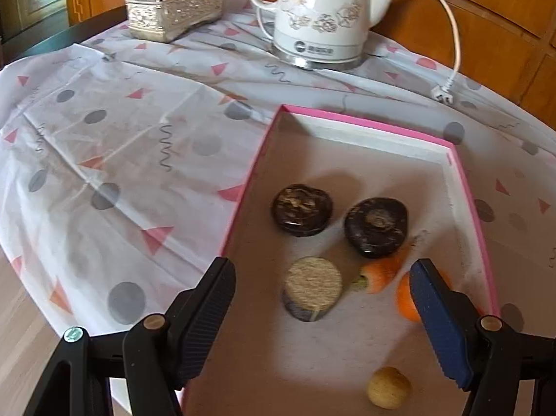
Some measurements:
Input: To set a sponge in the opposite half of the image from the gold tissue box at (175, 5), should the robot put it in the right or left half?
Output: right
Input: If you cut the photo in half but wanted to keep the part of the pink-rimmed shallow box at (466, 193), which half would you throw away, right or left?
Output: left
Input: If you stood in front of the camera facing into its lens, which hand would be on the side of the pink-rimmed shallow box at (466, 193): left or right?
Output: left
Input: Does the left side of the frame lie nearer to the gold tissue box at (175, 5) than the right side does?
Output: yes
